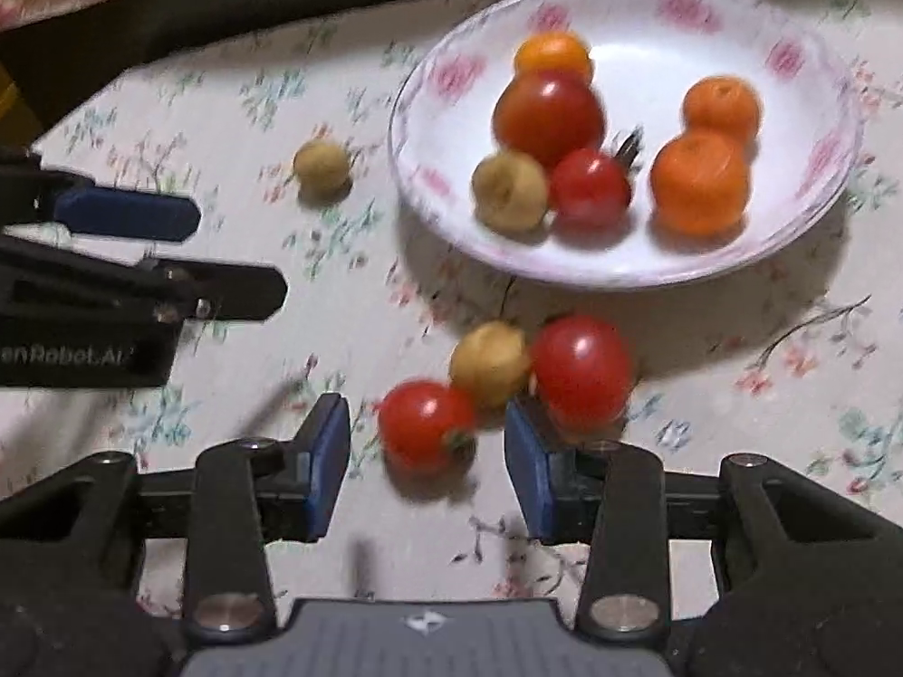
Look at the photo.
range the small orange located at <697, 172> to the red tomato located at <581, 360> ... 2.9 inches
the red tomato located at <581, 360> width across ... 1.2 inches
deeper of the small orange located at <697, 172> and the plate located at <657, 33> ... the plate
